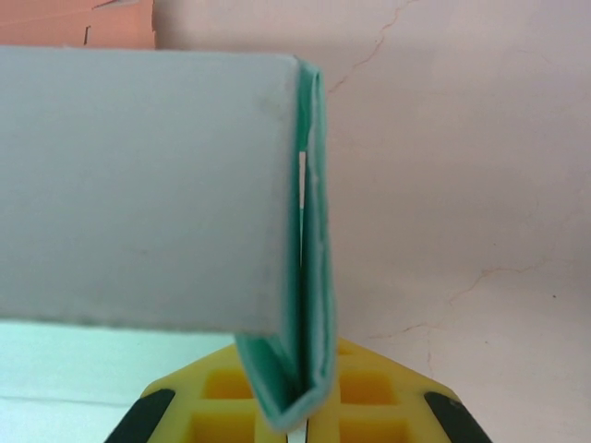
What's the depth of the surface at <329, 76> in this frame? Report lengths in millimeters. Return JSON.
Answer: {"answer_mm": 271}
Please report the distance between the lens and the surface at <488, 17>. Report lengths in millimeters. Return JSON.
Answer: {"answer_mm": 265}
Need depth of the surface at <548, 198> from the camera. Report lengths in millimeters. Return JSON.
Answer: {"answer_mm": 230}
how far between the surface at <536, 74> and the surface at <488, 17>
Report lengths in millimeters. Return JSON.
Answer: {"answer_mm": 56}
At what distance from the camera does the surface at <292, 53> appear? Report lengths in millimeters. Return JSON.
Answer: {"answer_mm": 281}
